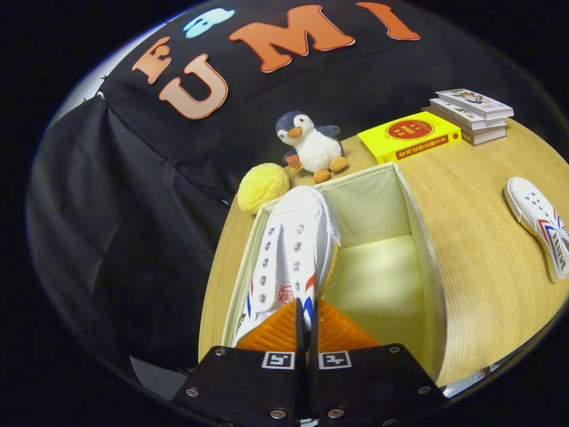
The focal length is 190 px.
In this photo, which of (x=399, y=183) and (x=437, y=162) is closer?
(x=399, y=183)

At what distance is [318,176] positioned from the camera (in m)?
0.504

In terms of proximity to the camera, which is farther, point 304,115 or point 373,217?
point 304,115

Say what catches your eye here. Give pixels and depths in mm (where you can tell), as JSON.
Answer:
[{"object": "plush penguin", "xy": [309, 145], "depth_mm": 473}, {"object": "yellow book", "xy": [409, 136], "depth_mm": 376}, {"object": "white shoe", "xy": [291, 249]}, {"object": "wooden table", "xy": [472, 237], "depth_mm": 187}, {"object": "open storage box", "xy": [424, 255]}, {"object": "yellow fuzzy ball", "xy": [262, 187], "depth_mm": 498}]

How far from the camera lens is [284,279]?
14.7 centimetres

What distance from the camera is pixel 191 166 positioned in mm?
880

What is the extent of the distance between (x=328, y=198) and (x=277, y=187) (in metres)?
0.283

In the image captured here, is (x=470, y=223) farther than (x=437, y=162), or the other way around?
(x=437, y=162)

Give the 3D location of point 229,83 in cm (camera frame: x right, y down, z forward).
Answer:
(-22.6, -55.9, 55.0)

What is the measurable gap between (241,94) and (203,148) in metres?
0.350

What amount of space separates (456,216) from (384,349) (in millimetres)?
301

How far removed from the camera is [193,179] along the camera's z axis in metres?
0.907

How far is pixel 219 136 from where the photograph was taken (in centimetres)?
75.7

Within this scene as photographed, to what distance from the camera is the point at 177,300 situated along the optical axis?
2.436 ft

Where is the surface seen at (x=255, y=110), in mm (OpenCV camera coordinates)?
(-122, -454, 649)

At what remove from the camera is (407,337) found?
0.160 meters

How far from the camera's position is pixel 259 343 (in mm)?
79

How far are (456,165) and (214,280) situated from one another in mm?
683
